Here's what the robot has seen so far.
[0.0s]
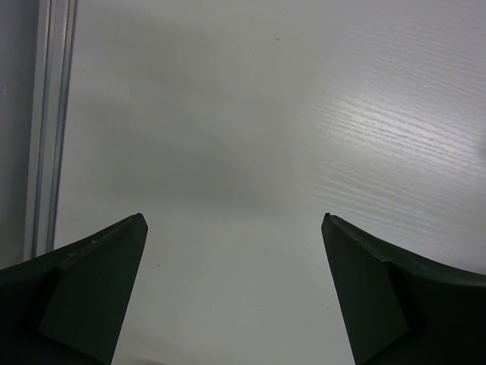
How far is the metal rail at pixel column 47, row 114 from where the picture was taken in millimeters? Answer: 263
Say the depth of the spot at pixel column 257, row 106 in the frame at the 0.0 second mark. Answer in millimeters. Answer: 240
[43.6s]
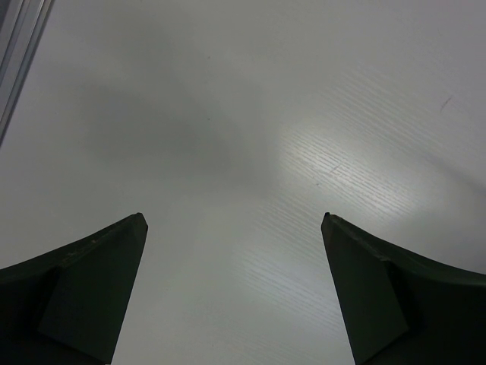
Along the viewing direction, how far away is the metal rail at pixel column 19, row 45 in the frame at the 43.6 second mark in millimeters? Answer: 260
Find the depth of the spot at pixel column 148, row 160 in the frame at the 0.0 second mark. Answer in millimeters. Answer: 263
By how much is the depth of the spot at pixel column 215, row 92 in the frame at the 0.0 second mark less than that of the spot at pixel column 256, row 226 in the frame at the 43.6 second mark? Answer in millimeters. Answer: 53
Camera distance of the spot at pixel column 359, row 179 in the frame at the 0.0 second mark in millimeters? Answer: 248
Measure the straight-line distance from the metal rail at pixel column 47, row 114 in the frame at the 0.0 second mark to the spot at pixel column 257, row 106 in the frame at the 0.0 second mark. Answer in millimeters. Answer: 188
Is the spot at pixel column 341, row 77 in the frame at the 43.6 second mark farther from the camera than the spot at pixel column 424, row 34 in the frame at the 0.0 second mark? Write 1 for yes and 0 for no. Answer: 1
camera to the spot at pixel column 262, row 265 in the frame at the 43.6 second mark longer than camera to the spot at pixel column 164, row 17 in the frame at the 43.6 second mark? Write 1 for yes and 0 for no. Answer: 1
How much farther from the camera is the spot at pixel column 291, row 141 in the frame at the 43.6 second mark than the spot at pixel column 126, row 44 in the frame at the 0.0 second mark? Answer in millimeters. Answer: 36
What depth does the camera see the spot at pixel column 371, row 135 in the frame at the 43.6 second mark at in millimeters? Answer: 271
